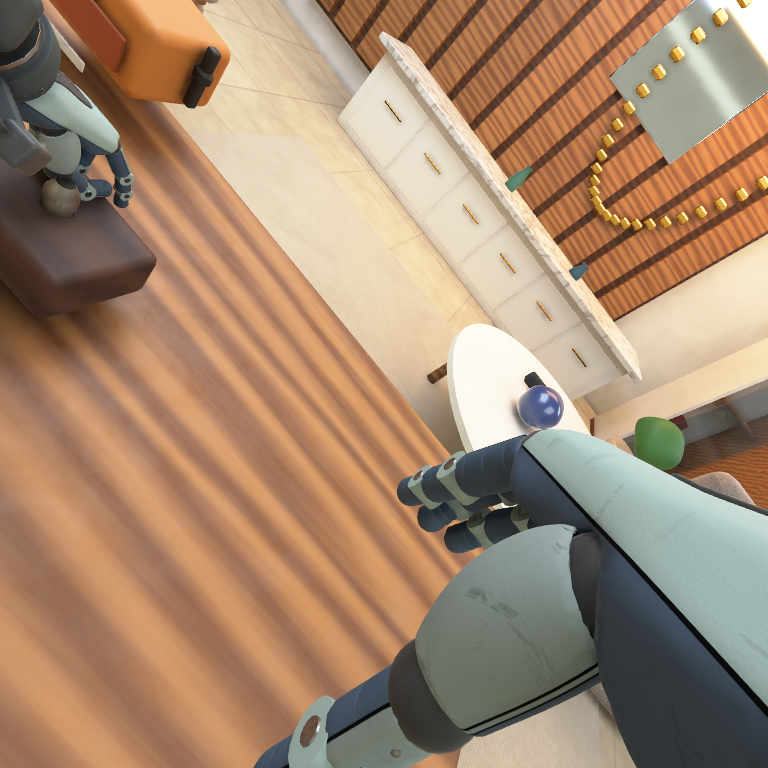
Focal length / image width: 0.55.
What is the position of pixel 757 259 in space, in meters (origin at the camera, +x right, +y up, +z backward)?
(2.736, 0.912, -3.207)

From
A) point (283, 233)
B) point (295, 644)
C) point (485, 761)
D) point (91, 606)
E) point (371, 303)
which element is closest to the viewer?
point (91, 606)

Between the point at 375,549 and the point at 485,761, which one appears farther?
the point at 485,761

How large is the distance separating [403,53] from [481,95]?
724mm

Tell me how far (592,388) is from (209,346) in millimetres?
3385

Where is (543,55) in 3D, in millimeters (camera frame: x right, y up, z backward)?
(1135, 2339, -3116)

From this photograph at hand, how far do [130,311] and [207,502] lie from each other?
0.674 ft

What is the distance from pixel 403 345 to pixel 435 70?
248.0 cm

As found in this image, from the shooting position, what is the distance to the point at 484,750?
1403 mm

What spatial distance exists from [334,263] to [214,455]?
1.923 meters

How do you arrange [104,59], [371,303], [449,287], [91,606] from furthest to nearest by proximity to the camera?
[449,287] > [371,303] > [104,59] > [91,606]

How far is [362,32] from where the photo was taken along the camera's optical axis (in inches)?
137.68

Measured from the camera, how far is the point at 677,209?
3.155 meters

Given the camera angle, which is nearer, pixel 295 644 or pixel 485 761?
pixel 295 644

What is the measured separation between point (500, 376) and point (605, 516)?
1.896 metres

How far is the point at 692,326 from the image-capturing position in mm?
3552

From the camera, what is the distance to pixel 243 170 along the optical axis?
2.064 m

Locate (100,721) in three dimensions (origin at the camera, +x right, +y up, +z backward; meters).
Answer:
(-0.181, -0.215, -0.279)

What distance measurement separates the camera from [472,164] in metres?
2.957

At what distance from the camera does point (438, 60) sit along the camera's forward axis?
131.50 inches

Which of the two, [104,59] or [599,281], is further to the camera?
[599,281]

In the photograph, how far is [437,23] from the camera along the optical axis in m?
3.240

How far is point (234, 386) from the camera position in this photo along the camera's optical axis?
0.477m
